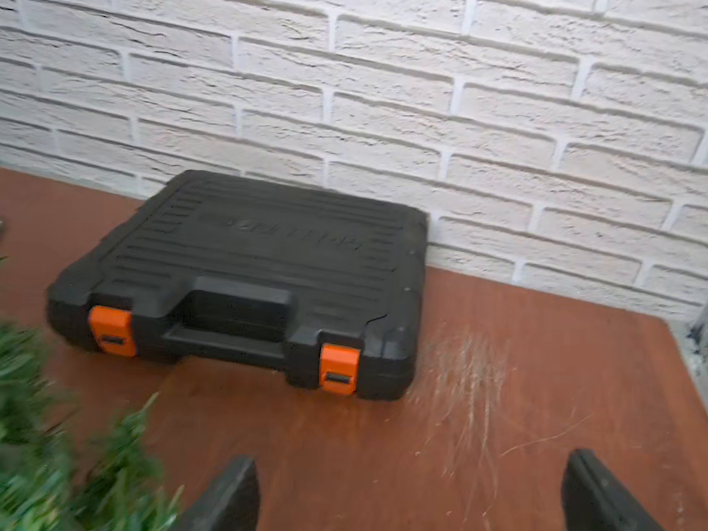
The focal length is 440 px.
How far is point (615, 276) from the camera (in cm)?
63.5
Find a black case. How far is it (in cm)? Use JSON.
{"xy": [251, 272], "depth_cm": 46.6}
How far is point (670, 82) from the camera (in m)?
0.508
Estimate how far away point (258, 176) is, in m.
0.659
